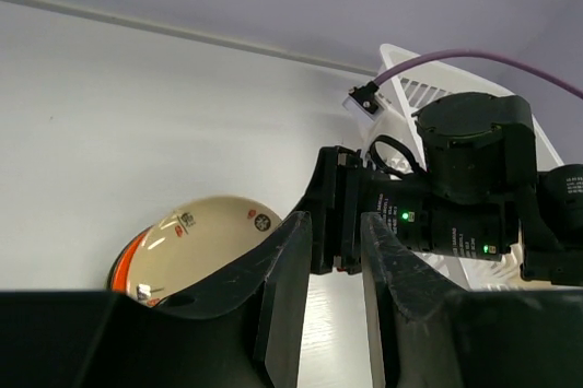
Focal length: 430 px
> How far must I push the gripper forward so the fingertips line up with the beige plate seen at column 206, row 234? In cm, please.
Around 14.1 cm.
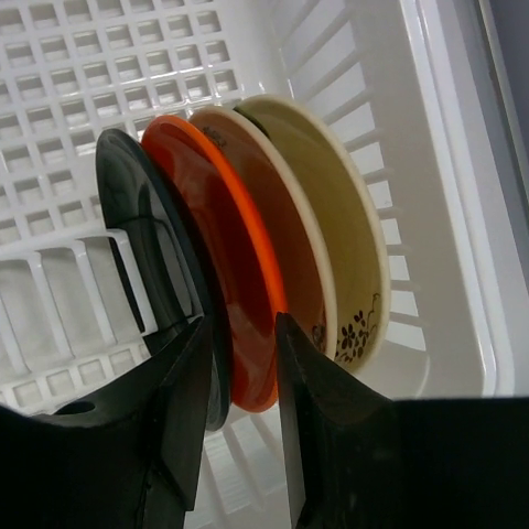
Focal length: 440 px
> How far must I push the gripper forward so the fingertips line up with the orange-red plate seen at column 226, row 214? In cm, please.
Around 4.2 cm.
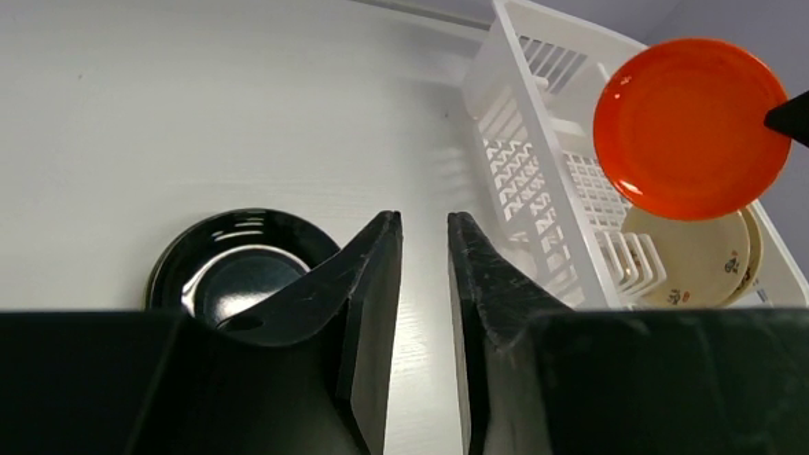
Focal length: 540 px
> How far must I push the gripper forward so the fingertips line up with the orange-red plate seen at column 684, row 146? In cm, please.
Around 22.1 cm.
